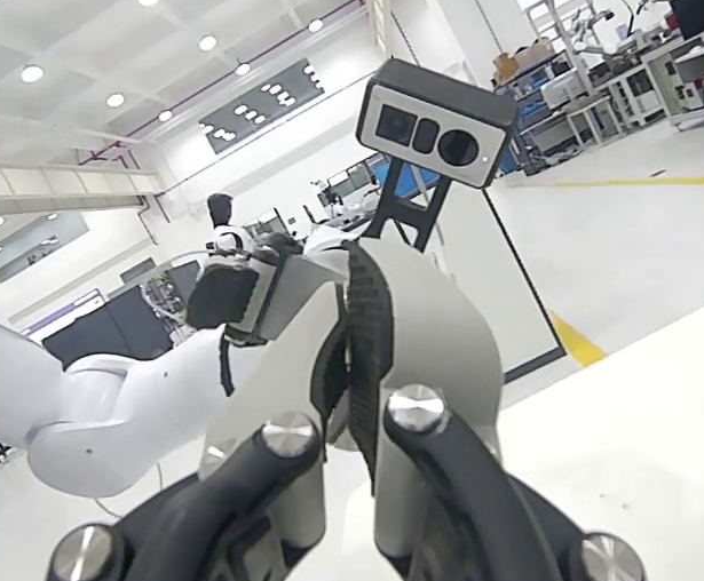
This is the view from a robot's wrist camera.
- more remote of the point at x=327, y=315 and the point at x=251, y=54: the point at x=251, y=54
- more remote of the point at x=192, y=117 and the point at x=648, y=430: the point at x=192, y=117
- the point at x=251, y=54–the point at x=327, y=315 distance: 710 cm
